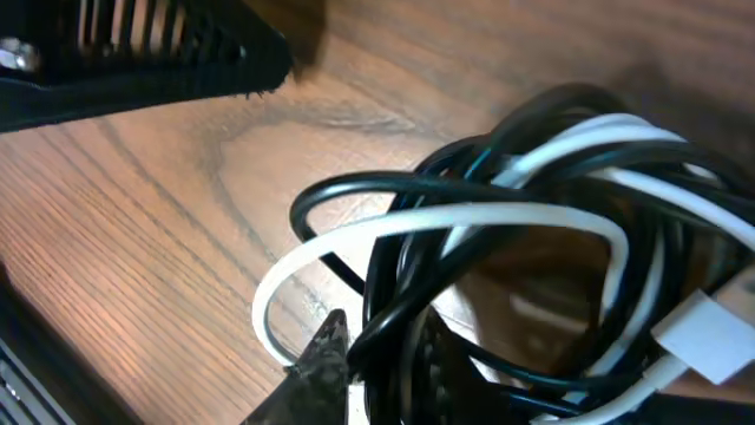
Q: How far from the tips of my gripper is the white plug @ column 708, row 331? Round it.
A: 7 centimeters
